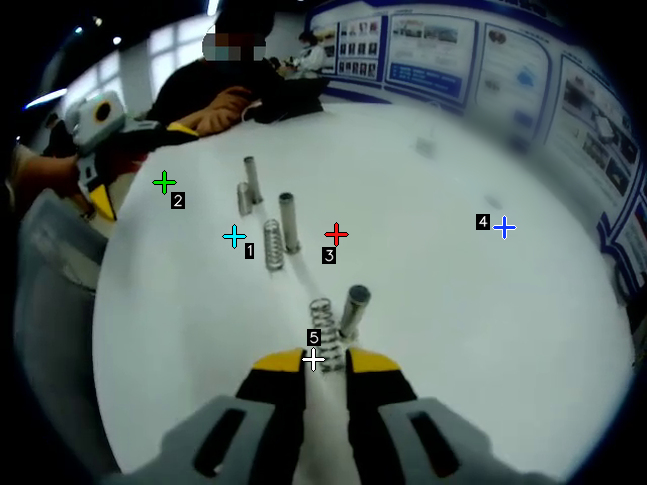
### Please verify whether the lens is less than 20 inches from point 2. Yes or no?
yes

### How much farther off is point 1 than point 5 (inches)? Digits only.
2.8

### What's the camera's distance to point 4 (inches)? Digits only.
9.3

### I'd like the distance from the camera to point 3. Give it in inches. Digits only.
8.1

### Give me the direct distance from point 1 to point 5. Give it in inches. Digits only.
5.5

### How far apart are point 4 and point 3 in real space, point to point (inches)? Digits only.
10.3

